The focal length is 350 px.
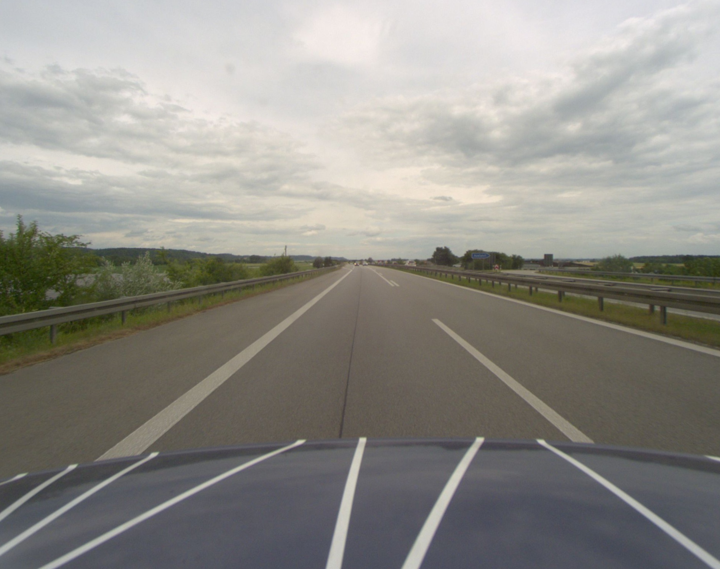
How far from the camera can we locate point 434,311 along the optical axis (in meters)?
11.1

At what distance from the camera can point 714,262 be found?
3706 centimetres

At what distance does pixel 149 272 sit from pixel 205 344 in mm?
10720

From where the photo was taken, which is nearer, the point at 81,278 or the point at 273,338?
the point at 273,338

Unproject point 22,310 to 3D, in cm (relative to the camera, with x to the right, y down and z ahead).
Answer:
(-1028, 79, 1077)

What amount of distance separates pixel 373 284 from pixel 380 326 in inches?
601

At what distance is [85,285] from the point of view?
13.4 meters

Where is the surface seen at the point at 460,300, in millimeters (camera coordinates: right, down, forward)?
(4095, 638, 14085)

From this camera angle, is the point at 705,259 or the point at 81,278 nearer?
the point at 81,278

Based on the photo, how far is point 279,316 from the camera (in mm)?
10702

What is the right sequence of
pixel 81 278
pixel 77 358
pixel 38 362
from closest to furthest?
pixel 38 362 → pixel 77 358 → pixel 81 278

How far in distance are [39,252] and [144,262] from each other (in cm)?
568

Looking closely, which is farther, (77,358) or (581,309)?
(581,309)

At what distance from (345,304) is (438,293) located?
18.9ft

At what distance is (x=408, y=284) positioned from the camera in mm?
23889

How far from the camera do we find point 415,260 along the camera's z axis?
68.8 metres

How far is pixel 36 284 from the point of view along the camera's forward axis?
34.7 feet

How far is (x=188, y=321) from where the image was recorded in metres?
10.1

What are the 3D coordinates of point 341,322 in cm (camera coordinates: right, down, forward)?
(-48, 101, 935)

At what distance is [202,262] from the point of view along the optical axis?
22547 millimetres

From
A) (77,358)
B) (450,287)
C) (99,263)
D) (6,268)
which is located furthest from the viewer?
(450,287)

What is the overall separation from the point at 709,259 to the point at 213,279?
4976 centimetres

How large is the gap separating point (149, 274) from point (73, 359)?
10352 mm
